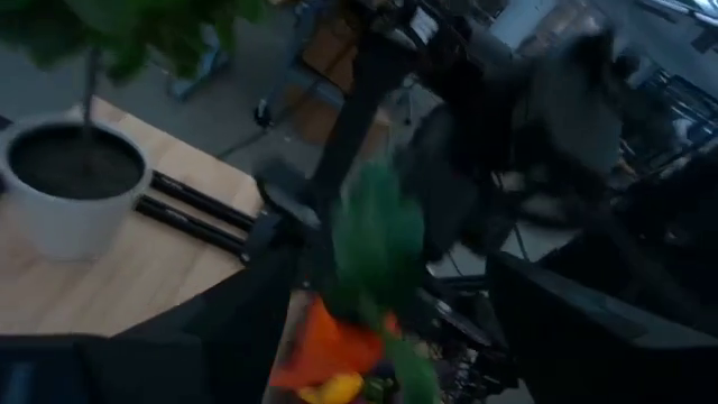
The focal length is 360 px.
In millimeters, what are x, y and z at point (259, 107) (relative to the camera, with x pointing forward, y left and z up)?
(2318, 652, 628)

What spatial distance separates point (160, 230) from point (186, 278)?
88 mm

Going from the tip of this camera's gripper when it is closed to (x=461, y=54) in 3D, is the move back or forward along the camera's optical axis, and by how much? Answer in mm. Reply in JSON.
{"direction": "forward", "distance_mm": 139}

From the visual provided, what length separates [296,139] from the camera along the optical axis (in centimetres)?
240.2

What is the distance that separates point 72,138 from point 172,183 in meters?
0.172

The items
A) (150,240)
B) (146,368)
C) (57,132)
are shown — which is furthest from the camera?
(150,240)

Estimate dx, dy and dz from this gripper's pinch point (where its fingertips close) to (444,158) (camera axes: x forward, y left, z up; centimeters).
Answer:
(11.6, -4.2, 4.8)

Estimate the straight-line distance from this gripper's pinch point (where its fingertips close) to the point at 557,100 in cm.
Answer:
12.6

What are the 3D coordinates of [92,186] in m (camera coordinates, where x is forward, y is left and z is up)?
(0.397, 0.297, 0.021)

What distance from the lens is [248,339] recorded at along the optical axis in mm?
74

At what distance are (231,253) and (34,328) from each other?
0.251 meters

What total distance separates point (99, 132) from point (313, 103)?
6.370 ft

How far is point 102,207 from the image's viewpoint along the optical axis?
0.378 m

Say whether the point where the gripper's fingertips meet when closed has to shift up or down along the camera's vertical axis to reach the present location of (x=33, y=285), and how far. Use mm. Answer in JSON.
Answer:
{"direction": "down", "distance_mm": 72}

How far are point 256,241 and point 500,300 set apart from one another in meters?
0.539

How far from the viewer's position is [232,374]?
6.7 cm

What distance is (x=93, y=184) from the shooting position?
0.399m

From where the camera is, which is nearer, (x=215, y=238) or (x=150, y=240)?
(x=150, y=240)

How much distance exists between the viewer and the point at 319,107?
2.287 metres

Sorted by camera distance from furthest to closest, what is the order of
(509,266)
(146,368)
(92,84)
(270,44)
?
(270,44) > (92,84) > (509,266) > (146,368)

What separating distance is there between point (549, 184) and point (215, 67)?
8.534 feet

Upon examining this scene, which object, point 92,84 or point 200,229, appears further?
point 200,229

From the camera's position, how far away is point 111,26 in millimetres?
213

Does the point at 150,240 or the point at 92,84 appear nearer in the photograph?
the point at 92,84

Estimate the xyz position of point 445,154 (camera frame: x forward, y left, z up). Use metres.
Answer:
(0.228, -0.053, 0.032)

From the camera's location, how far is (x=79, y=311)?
0.419 meters

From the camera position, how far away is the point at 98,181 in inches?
15.88
